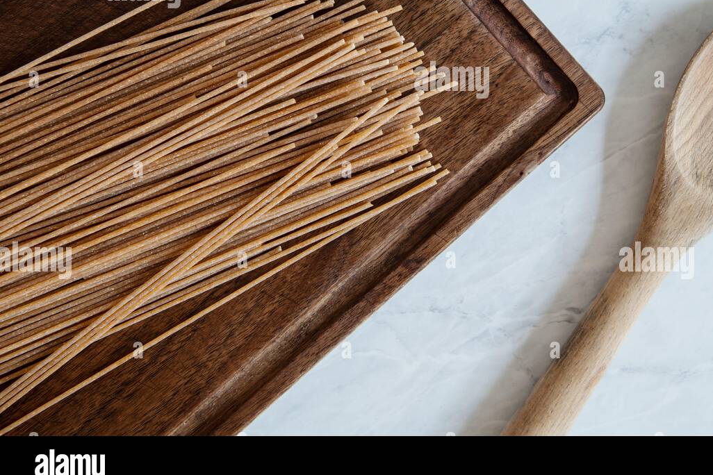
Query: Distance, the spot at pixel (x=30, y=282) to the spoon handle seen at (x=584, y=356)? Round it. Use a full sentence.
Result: The spot at pixel (x=30, y=282) and the spoon handle seen at (x=584, y=356) are 19 cm apart.
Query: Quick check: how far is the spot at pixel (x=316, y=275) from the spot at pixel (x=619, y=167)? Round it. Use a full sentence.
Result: The spot at pixel (x=619, y=167) lies at a distance from the spot at pixel (x=316, y=275) of about 12 cm.
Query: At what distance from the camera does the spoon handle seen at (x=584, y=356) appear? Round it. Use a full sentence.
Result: Measured from the camera, the spoon handle seen at (x=584, y=356) is 39 cm away.
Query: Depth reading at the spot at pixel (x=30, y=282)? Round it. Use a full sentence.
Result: In camera coordinates, the spot at pixel (x=30, y=282) has a depth of 34 cm.
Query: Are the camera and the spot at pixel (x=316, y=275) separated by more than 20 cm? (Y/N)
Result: Y
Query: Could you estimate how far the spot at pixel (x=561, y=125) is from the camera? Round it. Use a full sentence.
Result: From where the picture was taken, the spot at pixel (x=561, y=125) is about 37 cm away.
